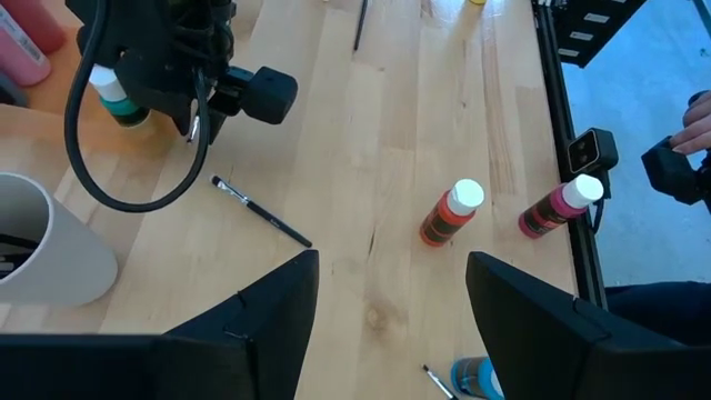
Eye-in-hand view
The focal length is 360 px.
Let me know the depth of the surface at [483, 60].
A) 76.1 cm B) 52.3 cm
B

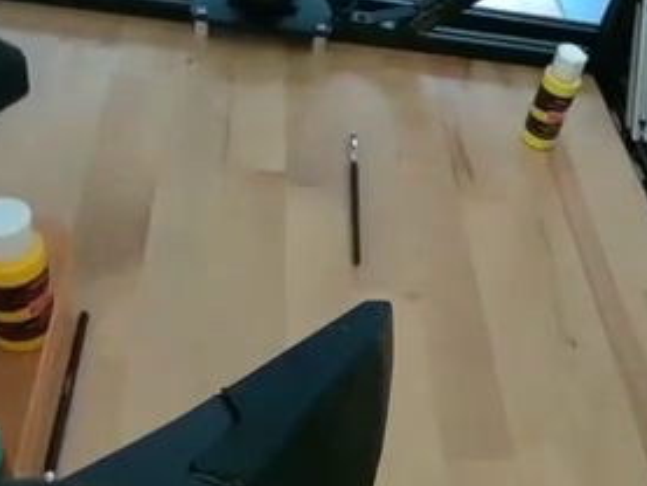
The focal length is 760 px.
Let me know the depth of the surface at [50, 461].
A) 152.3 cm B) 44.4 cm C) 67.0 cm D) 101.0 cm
B

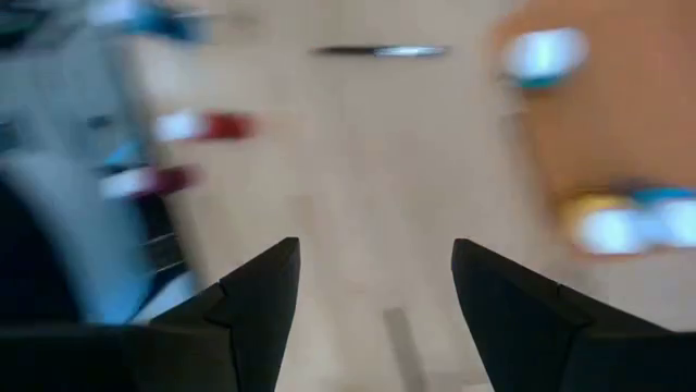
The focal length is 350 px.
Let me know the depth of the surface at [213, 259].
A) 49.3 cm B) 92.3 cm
A

